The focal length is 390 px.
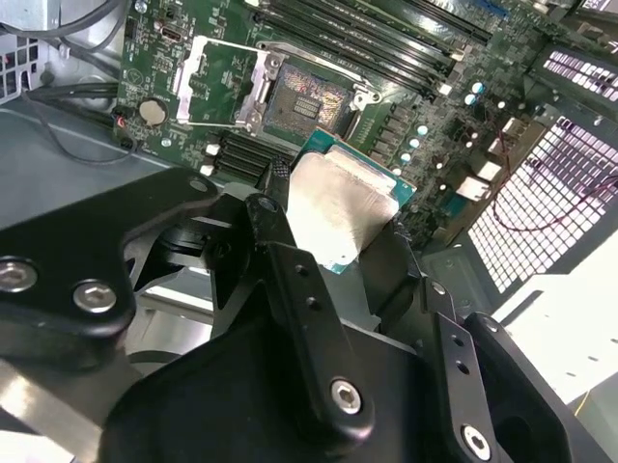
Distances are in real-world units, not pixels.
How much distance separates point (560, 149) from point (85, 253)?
0.289m

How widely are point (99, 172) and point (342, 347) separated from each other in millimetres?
283

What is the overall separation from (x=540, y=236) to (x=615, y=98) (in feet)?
0.291

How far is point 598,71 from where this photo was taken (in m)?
0.220

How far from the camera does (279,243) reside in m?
0.092

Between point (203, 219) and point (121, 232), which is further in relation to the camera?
point (203, 219)

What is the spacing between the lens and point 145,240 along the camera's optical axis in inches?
3.25

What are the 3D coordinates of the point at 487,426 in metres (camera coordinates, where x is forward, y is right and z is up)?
(0.071, 0.034, -0.037)

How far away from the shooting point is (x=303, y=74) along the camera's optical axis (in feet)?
0.943

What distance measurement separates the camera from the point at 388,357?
0.085 meters

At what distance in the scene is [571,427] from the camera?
84 millimetres

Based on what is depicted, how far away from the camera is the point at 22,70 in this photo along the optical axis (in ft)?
0.920

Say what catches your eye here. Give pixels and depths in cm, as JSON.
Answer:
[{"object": "cpu cover", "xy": [214, 81], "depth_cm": 29.5}]

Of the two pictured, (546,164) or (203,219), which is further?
(546,164)

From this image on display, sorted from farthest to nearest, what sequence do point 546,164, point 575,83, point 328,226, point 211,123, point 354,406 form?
point 211,123 → point 546,164 → point 575,83 → point 328,226 → point 354,406

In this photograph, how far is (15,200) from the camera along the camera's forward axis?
0.772ft

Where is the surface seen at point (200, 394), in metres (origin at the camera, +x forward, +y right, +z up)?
(0.060, -0.017, -0.026)

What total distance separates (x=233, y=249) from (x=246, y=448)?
58 mm
